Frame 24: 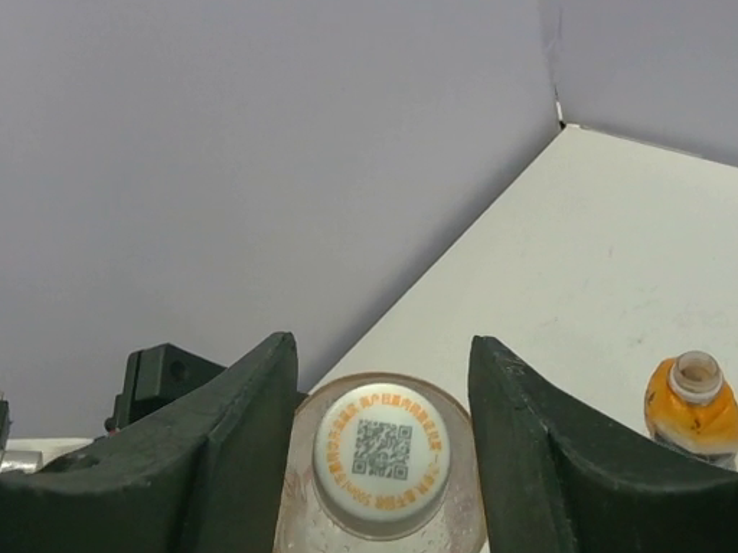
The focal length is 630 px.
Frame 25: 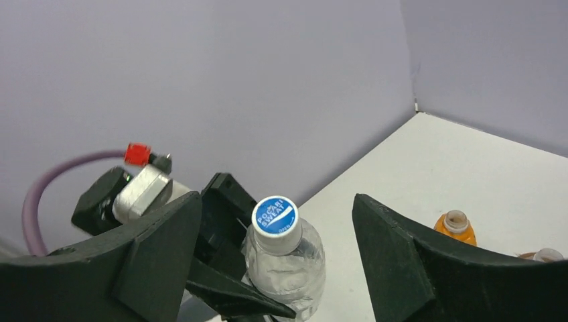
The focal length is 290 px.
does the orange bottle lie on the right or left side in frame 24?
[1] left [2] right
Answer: [2]
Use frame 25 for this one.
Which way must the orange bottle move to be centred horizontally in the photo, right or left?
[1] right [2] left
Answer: [2]
